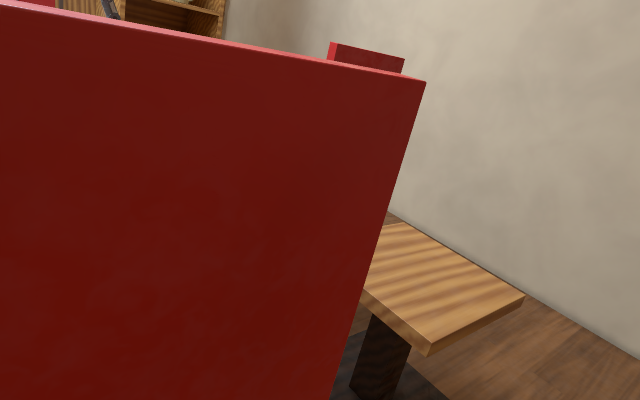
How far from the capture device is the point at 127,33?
0.775ft

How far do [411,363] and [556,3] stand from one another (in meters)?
1.780

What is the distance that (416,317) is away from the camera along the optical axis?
3.065 feet

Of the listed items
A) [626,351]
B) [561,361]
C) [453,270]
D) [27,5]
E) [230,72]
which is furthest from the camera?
[626,351]

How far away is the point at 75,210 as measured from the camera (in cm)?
25.9

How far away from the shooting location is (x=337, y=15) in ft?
10.192

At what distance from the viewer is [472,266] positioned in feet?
4.070

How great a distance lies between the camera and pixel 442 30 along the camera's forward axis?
8.131 ft

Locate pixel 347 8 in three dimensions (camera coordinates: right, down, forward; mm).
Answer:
(195, -1360, 3027)

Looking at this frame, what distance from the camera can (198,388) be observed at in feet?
1.303

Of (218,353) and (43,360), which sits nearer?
(43,360)

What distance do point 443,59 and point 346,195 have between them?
91.85 inches

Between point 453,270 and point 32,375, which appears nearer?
point 32,375

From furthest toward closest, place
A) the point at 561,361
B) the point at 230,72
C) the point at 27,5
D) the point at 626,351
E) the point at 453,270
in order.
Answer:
1. the point at 626,351
2. the point at 561,361
3. the point at 453,270
4. the point at 230,72
5. the point at 27,5

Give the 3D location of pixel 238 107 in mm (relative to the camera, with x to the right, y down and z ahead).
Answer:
(-57, -65, 299)

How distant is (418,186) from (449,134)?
1.247 ft

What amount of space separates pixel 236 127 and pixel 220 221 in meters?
0.076

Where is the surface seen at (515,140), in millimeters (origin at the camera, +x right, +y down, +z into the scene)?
(1014, -309, 2210)

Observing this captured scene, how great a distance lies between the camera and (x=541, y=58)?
2.086 meters

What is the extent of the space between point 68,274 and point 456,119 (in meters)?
2.432

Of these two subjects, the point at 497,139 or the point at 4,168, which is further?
the point at 497,139

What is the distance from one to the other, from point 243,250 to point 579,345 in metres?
2.033

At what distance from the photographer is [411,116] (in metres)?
0.427
